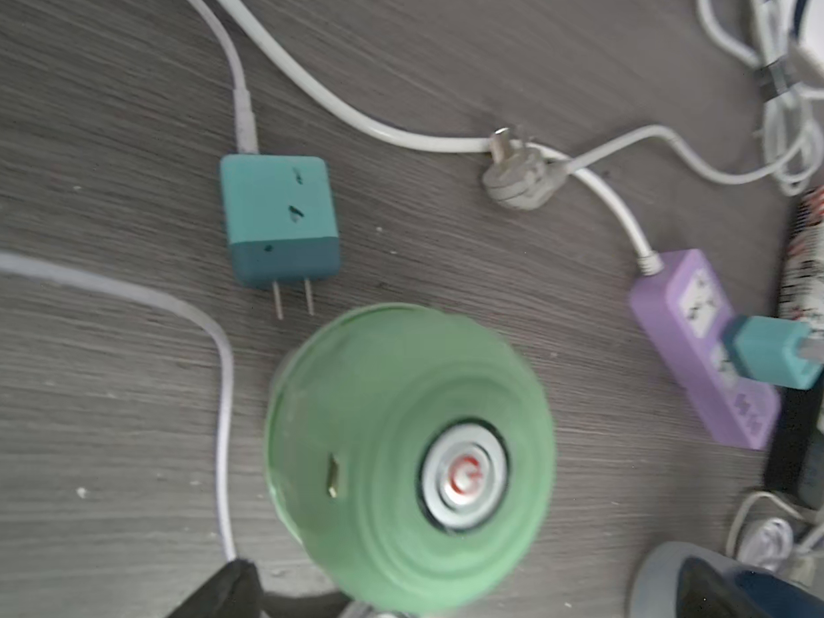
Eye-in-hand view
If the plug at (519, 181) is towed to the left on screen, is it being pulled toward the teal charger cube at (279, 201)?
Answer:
yes
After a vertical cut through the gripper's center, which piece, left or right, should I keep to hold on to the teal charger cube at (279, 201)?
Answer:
left
